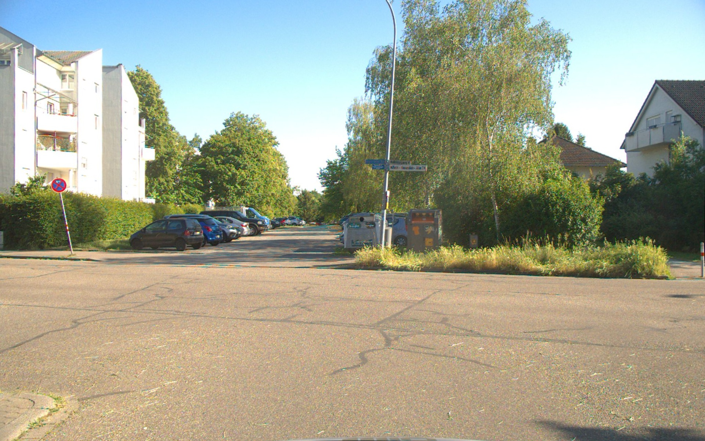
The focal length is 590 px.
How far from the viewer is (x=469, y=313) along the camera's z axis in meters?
9.63

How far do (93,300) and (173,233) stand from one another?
16474 mm

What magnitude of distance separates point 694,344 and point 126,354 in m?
6.76

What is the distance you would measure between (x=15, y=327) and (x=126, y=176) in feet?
184

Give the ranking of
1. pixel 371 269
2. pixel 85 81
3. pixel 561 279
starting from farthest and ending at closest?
pixel 85 81 → pixel 371 269 → pixel 561 279

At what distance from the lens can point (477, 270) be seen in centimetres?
1847

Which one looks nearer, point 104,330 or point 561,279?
point 104,330

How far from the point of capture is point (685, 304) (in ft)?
34.3

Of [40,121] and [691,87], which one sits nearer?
[691,87]

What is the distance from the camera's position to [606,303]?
10620 mm

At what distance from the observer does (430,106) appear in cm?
2885

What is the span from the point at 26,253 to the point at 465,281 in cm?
2185

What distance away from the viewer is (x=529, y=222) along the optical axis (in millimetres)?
22629

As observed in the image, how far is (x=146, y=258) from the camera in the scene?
24552 millimetres

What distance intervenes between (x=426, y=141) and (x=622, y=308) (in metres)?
18.3

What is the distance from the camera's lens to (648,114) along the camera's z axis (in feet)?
144

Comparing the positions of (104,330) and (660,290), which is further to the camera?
(660,290)

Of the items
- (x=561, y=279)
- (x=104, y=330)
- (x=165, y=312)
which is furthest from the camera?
(x=561, y=279)

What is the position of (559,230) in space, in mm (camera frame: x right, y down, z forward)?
(7454, 496, 21979)

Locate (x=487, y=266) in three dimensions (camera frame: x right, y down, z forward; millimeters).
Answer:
(4044, 1482, 18642)

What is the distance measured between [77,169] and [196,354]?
150 ft

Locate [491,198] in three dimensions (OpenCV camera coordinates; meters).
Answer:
(5.54, -0.73, 24.62)

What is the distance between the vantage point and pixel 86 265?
21762mm
